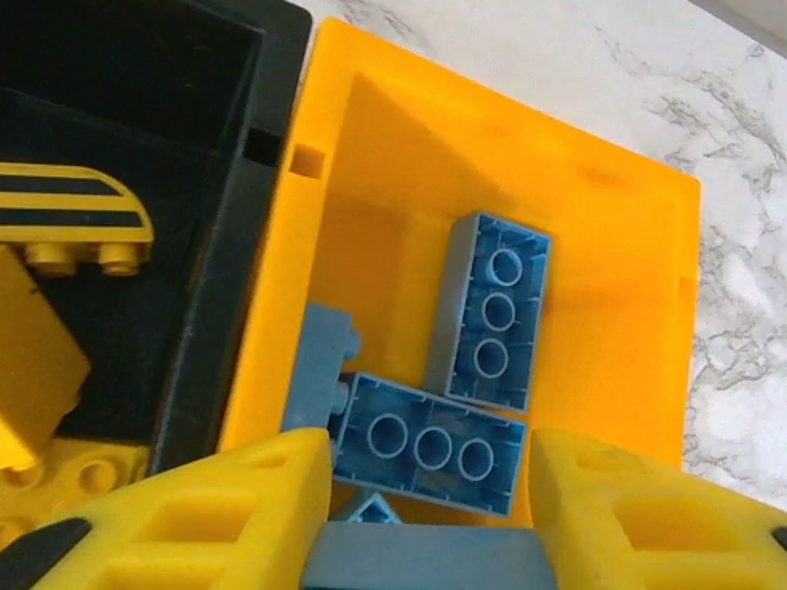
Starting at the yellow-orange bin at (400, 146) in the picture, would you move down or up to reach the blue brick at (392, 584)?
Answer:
down
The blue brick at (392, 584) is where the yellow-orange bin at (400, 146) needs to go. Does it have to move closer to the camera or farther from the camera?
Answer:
closer
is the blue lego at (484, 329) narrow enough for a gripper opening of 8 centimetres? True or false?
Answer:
true
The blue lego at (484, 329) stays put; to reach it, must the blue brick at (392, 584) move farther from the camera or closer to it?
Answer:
farther
